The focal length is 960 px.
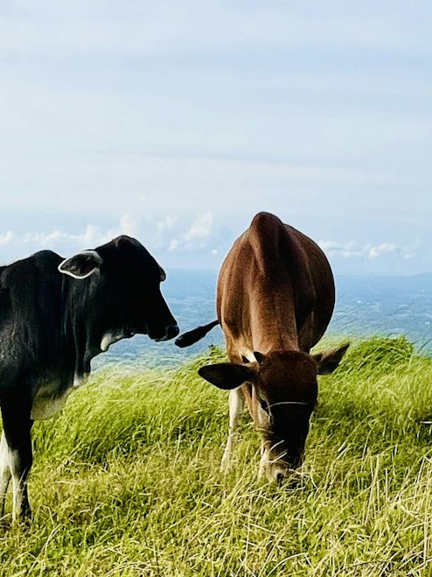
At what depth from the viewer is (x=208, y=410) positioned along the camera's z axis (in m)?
8.46

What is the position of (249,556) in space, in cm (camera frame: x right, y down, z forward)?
(18, 144, 516)

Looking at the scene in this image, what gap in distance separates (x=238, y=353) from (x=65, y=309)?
2.09m

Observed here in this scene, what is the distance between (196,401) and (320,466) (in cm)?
203

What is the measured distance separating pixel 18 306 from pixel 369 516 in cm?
243

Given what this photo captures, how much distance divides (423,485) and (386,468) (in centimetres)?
57

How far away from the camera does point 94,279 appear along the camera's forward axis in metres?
5.58

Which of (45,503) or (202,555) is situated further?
(45,503)

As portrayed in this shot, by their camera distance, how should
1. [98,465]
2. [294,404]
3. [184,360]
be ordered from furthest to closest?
1. [184,360]
2. [98,465]
3. [294,404]

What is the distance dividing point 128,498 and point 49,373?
1215 millimetres

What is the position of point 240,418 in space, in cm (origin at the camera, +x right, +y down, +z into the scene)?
(19, 102, 757)

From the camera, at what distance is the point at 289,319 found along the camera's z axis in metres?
6.62

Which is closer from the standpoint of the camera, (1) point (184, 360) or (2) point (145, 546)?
(2) point (145, 546)

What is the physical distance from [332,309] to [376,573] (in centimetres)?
430

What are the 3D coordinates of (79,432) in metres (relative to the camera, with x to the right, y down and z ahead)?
(-1.12, 1.19, 7.84)

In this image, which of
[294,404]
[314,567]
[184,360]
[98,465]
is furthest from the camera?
[184,360]

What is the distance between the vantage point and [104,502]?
623cm

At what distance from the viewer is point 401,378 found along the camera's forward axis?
10.4 meters

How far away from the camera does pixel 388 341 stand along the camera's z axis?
1240 cm

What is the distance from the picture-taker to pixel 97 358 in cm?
592

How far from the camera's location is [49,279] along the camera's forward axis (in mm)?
5725

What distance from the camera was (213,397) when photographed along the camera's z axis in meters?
8.68

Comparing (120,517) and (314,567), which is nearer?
(314,567)
